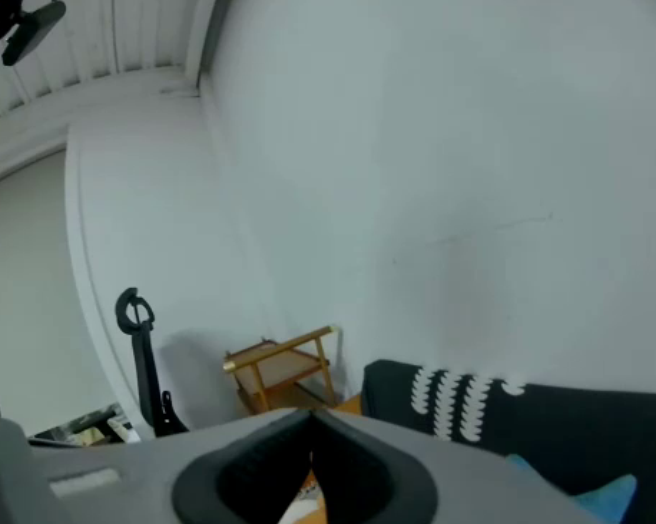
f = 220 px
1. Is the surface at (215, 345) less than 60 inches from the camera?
Yes
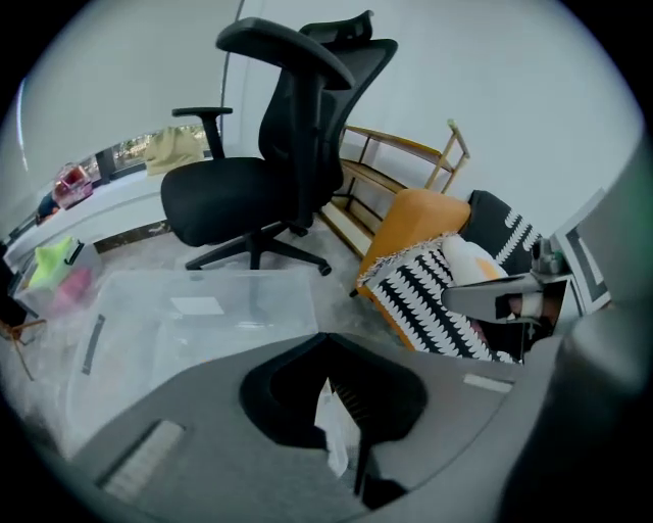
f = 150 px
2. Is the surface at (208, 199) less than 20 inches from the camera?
Yes
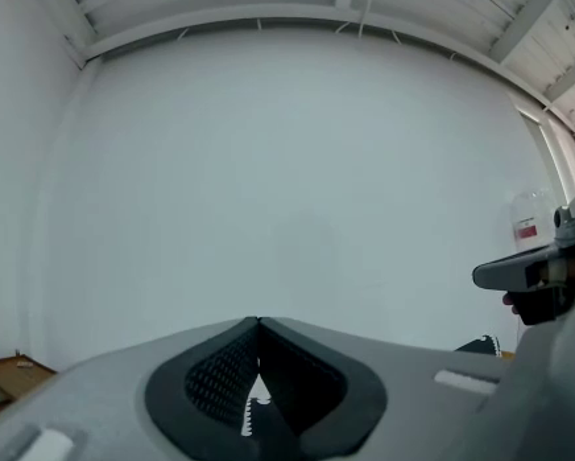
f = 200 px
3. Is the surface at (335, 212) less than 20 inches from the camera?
No
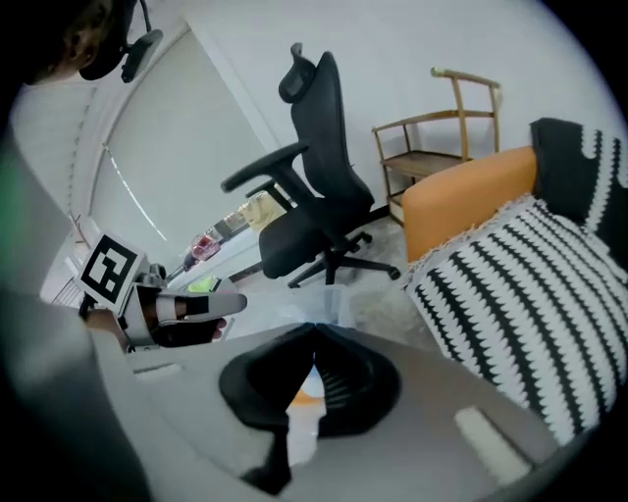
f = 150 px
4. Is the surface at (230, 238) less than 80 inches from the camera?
Yes
